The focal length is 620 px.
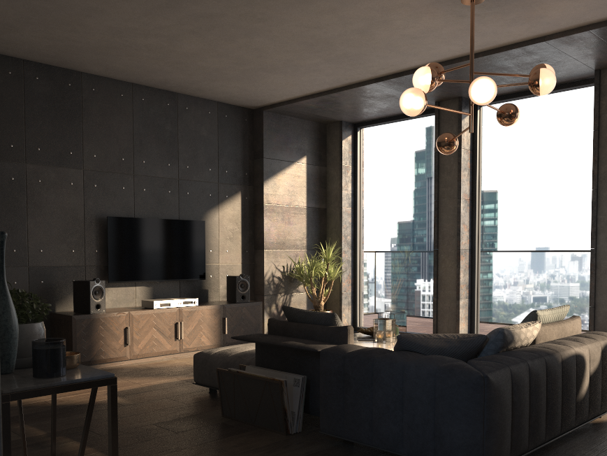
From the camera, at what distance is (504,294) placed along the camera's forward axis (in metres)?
7.23

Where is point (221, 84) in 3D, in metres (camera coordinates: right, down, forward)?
(-0.92, -1.61, 7.17)

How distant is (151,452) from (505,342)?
2.13m

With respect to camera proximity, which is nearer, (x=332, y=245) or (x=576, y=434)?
(x=576, y=434)

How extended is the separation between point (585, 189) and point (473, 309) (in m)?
1.90

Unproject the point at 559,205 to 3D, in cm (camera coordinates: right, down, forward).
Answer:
(285, -24, 682)

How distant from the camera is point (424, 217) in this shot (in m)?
8.10

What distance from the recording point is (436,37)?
18.4 ft

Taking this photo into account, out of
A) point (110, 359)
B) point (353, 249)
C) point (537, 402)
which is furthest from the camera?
point (353, 249)

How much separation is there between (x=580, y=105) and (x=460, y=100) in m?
1.35

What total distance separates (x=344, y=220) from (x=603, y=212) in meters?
3.55

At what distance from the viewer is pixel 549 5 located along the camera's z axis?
488 cm

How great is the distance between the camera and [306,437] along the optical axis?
3.76m

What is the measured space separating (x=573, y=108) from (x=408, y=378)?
188 inches

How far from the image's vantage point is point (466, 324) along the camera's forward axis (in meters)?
7.43

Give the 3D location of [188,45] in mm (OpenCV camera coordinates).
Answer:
(-1052, -1661, 5871)

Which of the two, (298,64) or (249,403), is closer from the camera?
(249,403)

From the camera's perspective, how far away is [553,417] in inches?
133

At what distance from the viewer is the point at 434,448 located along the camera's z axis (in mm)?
3053

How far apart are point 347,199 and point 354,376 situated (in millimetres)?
5545

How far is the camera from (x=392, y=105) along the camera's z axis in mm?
7885

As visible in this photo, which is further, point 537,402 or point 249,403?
point 249,403

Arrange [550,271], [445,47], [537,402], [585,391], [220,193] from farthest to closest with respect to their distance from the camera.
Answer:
[220,193] → [550,271] → [445,47] → [585,391] → [537,402]
